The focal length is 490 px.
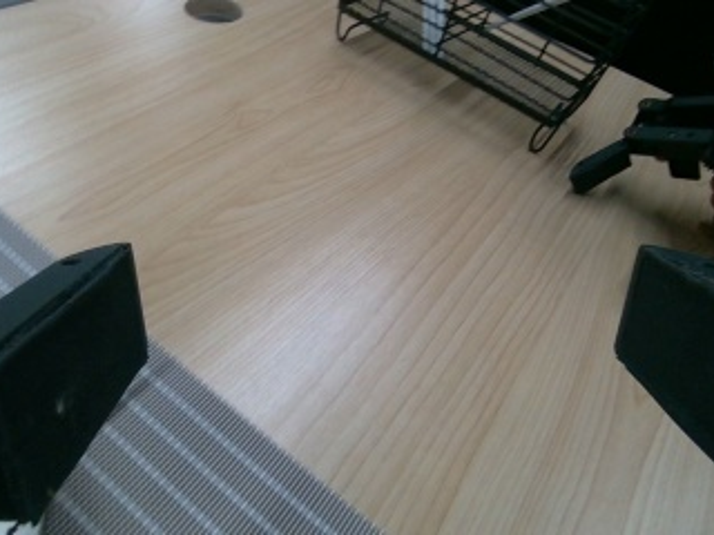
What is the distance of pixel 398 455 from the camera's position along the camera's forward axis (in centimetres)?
20.5

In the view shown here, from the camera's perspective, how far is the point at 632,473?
0.220 meters

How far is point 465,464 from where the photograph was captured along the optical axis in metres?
0.208

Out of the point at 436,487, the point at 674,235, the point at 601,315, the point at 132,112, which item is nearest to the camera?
the point at 436,487

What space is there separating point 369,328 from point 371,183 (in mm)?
108

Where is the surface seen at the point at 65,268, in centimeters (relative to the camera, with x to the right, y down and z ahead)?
(-4.5, 0.0, 7.4)

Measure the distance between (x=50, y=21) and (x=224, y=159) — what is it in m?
0.200

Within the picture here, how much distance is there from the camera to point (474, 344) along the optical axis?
9.74 inches

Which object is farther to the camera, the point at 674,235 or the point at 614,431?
the point at 674,235

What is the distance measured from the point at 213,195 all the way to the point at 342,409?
0.145 metres

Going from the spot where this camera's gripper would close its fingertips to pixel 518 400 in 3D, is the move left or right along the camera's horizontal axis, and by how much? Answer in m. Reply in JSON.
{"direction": "right", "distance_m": 0.069}

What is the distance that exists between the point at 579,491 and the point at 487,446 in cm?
4.2

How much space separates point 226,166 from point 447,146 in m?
0.158

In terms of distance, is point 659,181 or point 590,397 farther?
point 659,181

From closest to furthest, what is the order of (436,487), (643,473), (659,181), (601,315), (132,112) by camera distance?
(436,487) < (643,473) < (601,315) < (132,112) < (659,181)

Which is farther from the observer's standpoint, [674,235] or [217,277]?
[674,235]

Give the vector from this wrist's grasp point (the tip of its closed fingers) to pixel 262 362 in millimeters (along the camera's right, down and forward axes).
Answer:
(-51, 41, 108)

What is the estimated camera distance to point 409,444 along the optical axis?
209 mm

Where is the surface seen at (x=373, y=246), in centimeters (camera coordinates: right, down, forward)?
(0.9, -1.2, 27.7)

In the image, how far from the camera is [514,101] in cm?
34.8

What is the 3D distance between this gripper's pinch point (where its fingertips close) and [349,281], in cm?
14.7

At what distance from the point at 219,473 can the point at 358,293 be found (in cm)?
10.9

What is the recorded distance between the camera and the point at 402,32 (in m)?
0.439

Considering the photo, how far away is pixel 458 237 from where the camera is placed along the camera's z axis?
0.964 ft

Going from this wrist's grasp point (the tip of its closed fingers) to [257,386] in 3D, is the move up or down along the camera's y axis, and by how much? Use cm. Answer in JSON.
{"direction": "down", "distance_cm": 5.1}

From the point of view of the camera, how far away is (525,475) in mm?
210

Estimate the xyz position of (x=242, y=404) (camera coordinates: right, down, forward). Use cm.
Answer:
(-4.9, 5.9, 20.6)
